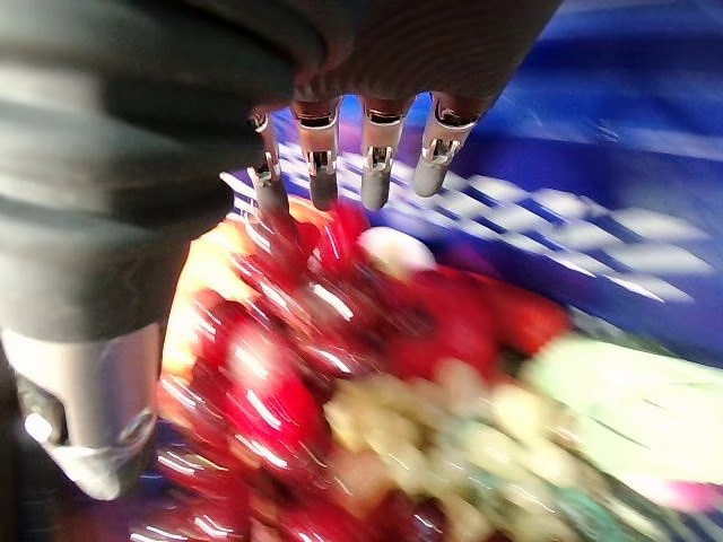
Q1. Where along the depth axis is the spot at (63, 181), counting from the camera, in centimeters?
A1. About 4cm from the camera.

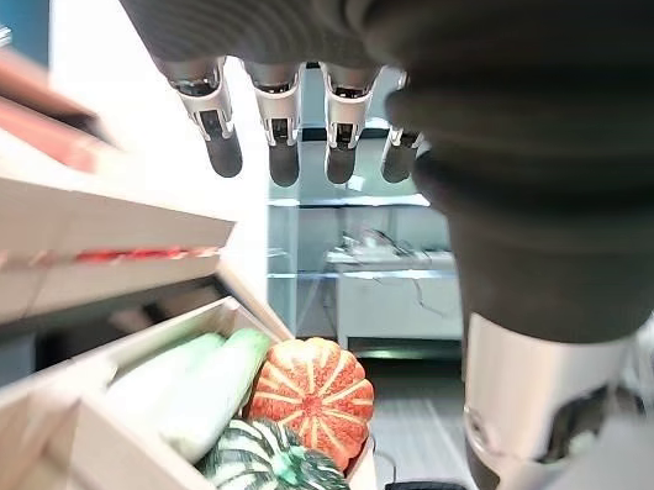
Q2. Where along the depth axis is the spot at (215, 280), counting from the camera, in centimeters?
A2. About 68cm from the camera.

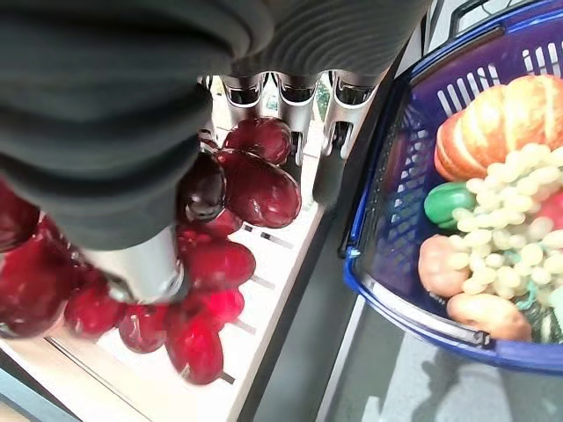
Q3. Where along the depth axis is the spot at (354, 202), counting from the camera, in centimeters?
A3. About 39cm from the camera.

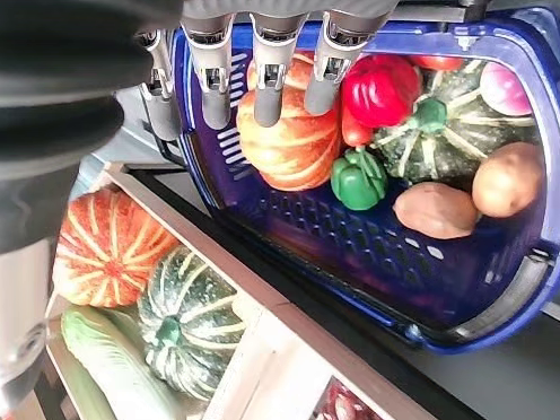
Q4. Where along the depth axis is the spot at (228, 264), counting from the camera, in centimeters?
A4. About 46cm from the camera.

